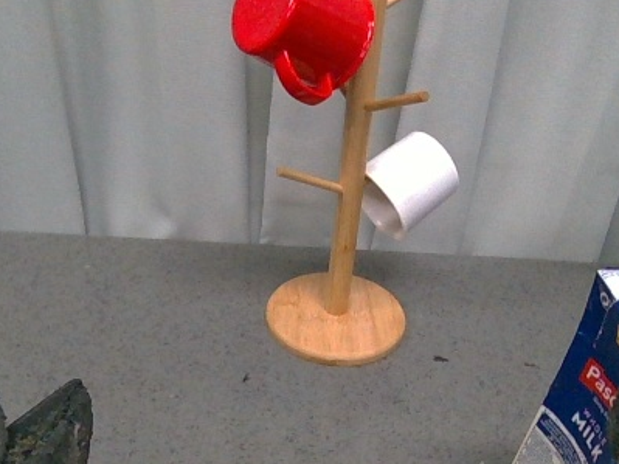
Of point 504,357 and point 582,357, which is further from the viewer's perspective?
point 504,357

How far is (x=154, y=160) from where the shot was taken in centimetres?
65.0

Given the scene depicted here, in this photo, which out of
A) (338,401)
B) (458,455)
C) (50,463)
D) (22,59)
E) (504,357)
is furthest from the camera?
(22,59)

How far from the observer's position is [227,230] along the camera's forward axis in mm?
685

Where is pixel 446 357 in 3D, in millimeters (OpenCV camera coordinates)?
(121, 112, 546)

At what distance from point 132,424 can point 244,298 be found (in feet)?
0.61

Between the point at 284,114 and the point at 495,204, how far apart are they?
255 mm

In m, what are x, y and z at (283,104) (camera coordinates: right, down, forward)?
(-0.025, -0.119, 0.599)

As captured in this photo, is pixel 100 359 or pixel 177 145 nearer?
pixel 100 359

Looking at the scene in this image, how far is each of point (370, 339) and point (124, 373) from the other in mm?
210

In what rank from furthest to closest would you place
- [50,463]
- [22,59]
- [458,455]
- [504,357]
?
1. [22,59]
2. [504,357]
3. [458,455]
4. [50,463]

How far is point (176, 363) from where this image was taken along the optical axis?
50.7 centimetres

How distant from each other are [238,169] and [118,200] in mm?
138

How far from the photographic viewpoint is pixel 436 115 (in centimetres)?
61.6

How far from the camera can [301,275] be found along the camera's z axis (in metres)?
0.64

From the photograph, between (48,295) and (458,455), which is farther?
(48,295)

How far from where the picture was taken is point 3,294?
57.2 centimetres

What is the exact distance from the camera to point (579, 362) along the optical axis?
317 millimetres

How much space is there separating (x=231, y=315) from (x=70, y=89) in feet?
0.91

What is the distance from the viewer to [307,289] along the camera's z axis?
59.8 centimetres

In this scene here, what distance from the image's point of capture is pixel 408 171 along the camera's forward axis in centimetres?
50.5

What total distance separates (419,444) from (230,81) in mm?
374

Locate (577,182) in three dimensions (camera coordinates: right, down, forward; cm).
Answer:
(28.3, -5.1, 67.0)
